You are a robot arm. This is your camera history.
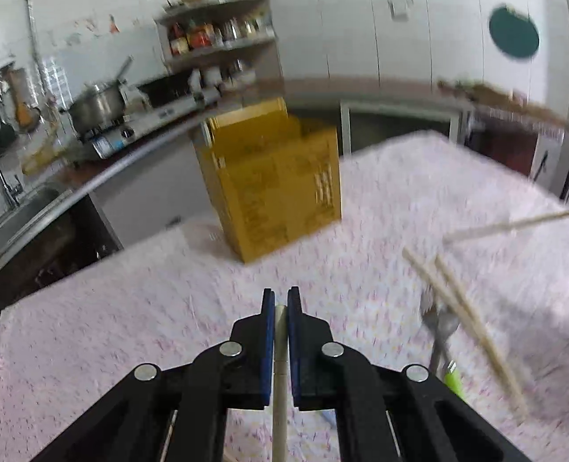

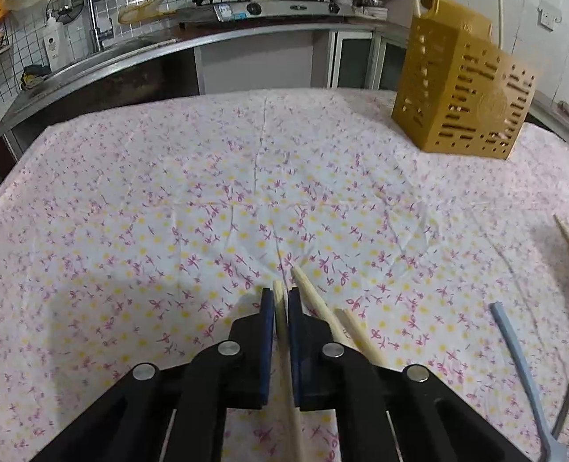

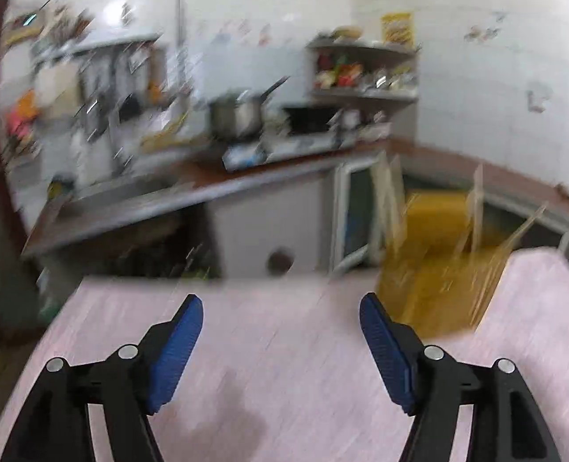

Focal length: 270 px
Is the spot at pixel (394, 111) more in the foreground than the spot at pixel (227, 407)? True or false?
False.
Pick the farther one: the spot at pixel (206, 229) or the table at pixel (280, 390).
spot at pixel (206, 229)
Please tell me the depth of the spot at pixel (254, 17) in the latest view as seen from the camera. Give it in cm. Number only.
118.7
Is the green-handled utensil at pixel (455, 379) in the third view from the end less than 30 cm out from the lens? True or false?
True.
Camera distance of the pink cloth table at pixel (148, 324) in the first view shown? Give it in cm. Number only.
26.9
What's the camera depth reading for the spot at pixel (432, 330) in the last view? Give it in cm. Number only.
27.4
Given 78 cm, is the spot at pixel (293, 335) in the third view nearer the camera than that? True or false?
True.
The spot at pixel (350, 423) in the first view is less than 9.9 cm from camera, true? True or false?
True.
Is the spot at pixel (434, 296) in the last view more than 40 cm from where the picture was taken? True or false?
False.
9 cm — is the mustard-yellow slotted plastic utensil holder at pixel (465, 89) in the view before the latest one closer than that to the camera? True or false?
False.
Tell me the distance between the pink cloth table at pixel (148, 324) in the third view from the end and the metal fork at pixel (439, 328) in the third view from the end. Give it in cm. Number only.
30.9
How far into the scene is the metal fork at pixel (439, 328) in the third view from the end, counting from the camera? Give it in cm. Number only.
22.2
